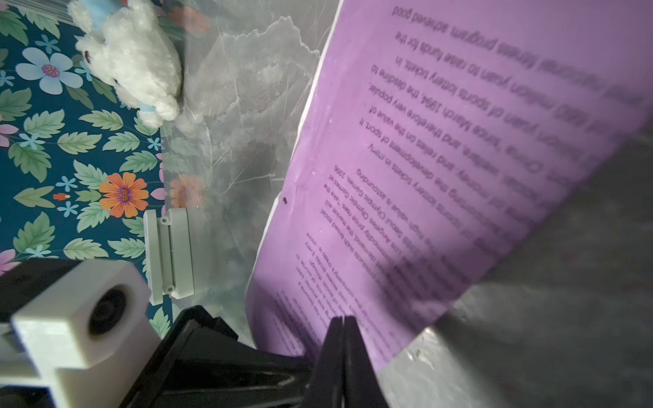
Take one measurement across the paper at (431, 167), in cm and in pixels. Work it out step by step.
True size ≈ 12.8 cm
Opposite edges: (301, 125), (554, 208)
Size in the image = √((554 − 301)² + (208 − 125)²) = 266 px
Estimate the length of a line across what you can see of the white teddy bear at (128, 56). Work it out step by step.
True size ≈ 11.9 cm
Opposite edges: (93, 74), (167, 38)
Size in the image = √((167 − 93)² + (74 − 38)²) = 82 px
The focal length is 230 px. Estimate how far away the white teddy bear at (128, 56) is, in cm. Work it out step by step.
Distance from the camera = focal length × true size ÷ size in the image = 230 × 11.9 ÷ 82 = 33.4 cm
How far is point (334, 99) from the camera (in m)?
0.128
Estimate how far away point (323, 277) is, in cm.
14.2
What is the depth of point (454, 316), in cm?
8.9
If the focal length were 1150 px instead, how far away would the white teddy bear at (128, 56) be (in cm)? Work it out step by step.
Distance from the camera = focal length × true size ÷ size in the image = 1150 × 11.9 ÷ 82 = 166.9 cm
